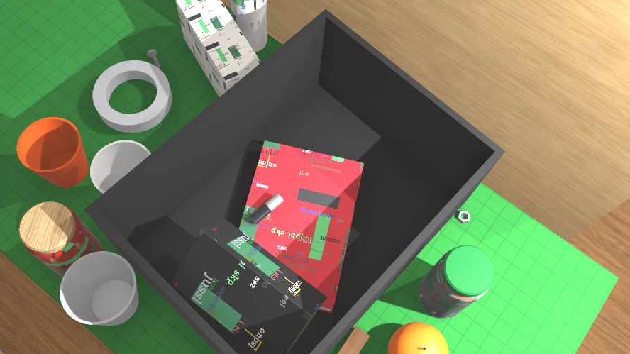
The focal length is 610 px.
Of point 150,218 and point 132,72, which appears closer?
point 150,218

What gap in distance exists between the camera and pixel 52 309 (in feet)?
5.587

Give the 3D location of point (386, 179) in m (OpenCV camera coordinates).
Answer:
(0.106, 0.003, 0.907)

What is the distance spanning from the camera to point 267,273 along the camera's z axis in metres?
0.728

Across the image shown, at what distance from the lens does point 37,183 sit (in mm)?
875

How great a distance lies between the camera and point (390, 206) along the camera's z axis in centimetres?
89.0

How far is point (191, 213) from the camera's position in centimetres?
86.7

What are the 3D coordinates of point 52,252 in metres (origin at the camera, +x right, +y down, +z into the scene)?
(-0.304, 0.087, 0.711)

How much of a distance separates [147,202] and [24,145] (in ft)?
0.642

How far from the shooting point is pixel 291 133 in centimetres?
92.8

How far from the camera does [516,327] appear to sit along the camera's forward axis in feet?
2.732

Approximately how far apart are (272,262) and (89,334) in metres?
1.134

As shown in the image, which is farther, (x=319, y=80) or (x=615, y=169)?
(x=615, y=169)

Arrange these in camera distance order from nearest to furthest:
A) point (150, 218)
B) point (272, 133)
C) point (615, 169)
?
point (150, 218) → point (272, 133) → point (615, 169)

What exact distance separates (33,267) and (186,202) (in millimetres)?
219

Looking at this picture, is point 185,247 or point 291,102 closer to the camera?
point 185,247

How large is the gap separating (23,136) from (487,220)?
656 millimetres

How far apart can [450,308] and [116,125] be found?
0.538 m

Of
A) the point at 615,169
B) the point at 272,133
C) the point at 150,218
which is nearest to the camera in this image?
the point at 150,218

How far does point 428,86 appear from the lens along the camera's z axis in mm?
1309

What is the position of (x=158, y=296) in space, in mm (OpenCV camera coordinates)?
(-210, 160, 821)

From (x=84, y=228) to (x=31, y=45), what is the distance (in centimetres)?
37.9

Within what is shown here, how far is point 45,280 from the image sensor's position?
0.821m
